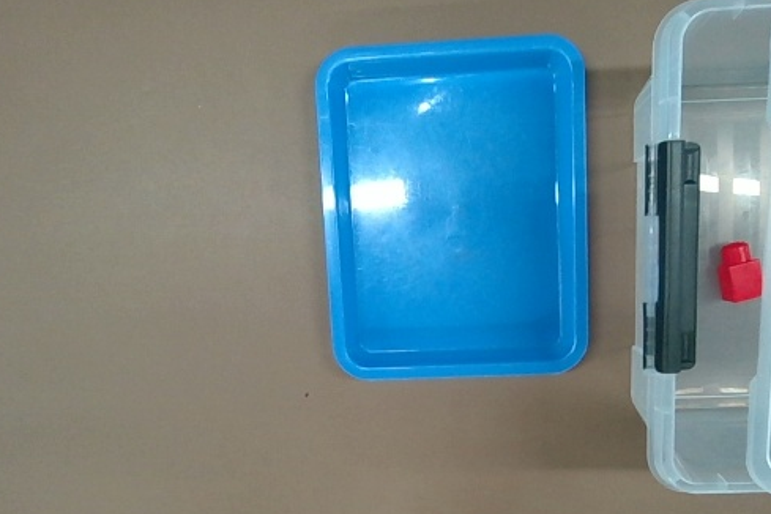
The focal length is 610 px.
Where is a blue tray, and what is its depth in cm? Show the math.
Position in the image: (453, 139)
Edges: (448, 43), (462, 374)
Apparent size = sqrt((462 - 448)**2 + (374 - 43)**2) = 331 px
True size ~ 32.6 cm
Depth = focal length * true size / apparent size = 610 * 32.6 / 331 = 60.1 cm
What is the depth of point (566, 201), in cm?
61.6
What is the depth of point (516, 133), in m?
0.624
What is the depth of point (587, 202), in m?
0.631
